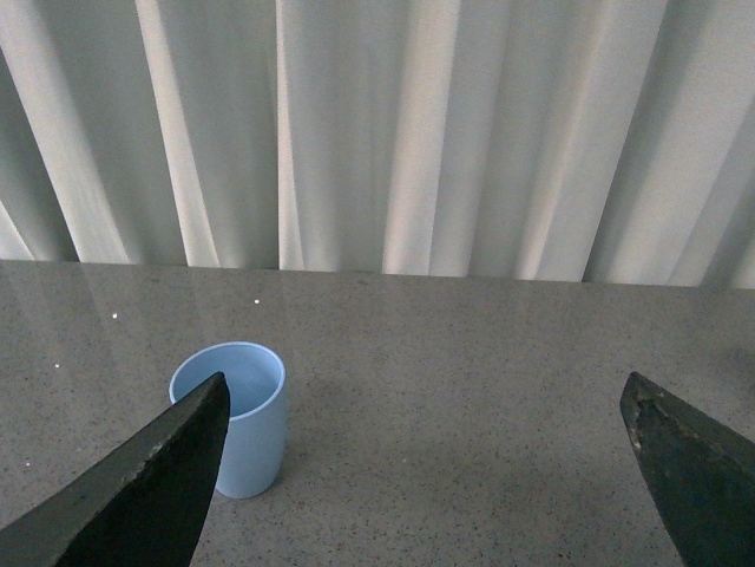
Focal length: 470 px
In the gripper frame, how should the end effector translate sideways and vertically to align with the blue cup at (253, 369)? left: 10.7cm and down: 17.2cm
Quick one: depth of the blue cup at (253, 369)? around 37.5cm
